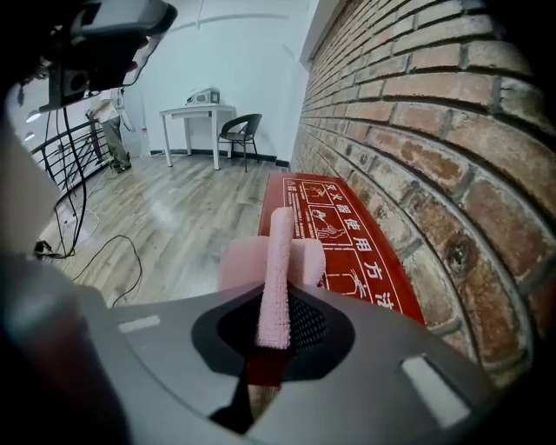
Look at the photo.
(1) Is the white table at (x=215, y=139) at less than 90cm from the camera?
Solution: no
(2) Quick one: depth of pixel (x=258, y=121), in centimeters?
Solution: Roughly 137.7cm from the viewpoint.
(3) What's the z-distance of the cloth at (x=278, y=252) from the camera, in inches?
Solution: Estimated at 4.1in.
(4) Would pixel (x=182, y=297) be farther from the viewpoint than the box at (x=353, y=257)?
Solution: yes
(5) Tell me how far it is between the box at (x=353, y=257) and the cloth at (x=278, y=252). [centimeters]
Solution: My estimate is 9.8cm.
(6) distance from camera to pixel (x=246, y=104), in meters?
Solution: 1.426m.
